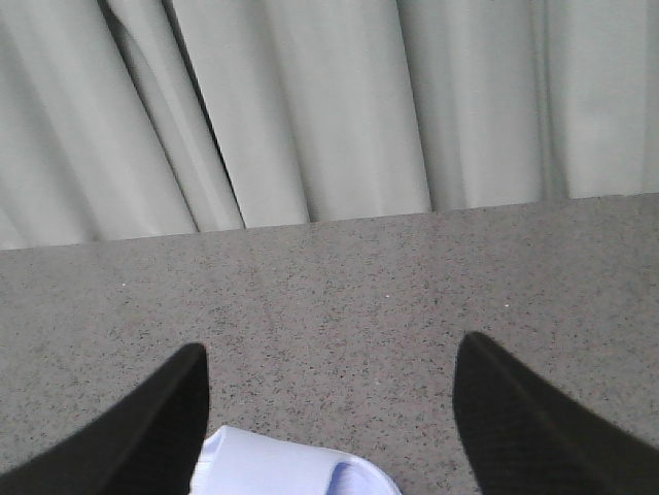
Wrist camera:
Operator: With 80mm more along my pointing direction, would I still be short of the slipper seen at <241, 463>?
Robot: Yep.
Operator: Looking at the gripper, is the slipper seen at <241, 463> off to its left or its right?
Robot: Left.
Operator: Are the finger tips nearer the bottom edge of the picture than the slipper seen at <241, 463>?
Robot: Nope.
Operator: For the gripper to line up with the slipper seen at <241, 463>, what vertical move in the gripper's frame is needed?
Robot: Down by 174mm.
